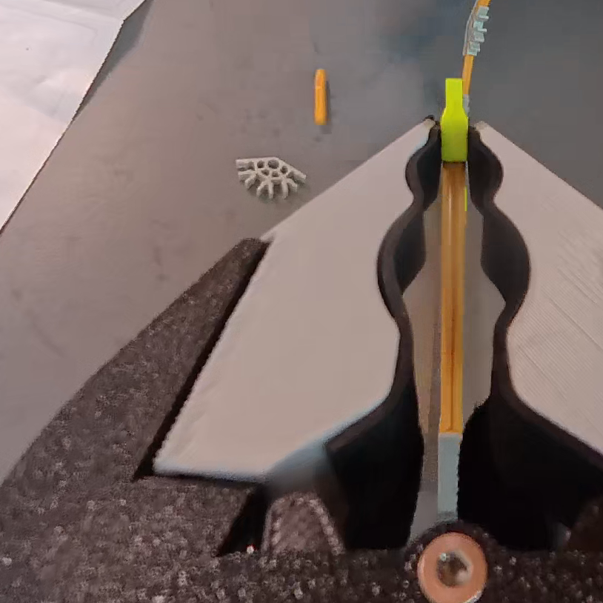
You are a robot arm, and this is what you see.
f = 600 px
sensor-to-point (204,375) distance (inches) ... 3
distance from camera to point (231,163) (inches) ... 8
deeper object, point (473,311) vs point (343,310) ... point (473,311)
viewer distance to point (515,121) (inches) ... 9
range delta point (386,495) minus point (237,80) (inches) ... -2
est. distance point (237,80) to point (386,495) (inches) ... 6
